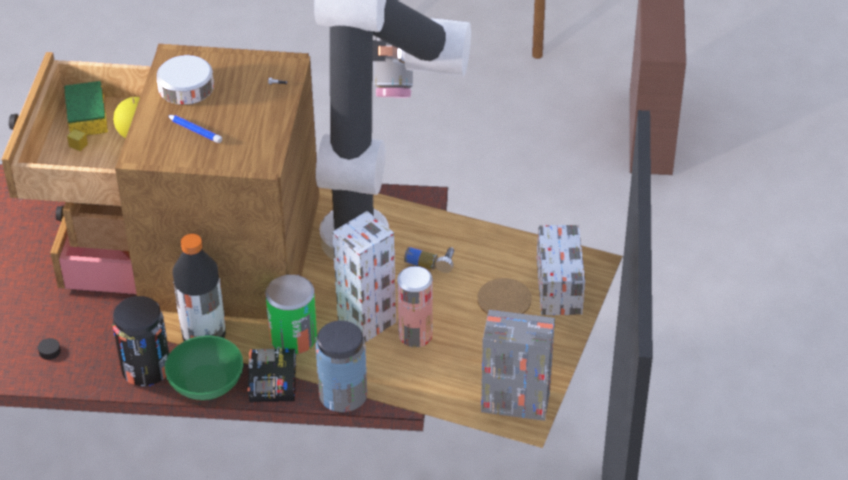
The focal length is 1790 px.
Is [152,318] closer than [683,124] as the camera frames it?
Yes

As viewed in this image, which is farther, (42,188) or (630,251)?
(630,251)

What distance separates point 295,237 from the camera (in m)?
2.82

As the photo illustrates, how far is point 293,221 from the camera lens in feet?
9.15

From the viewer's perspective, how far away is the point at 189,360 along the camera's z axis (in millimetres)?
2770

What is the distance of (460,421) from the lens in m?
2.69

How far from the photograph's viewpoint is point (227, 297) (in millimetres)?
2821

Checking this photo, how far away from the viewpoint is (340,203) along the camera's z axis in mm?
2871

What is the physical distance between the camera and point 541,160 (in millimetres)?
4250

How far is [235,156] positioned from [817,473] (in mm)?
1522

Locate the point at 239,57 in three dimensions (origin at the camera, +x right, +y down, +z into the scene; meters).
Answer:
(-0.291, -0.288, 2.835)

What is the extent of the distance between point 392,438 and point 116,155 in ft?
3.54

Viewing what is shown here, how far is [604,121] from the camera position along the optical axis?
14.266ft

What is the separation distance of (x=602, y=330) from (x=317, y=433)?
66.4 cm

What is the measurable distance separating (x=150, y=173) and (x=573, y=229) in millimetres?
687

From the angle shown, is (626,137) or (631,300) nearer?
(631,300)

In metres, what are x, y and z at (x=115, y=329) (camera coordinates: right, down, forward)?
(-0.461, 0.134, 2.683)
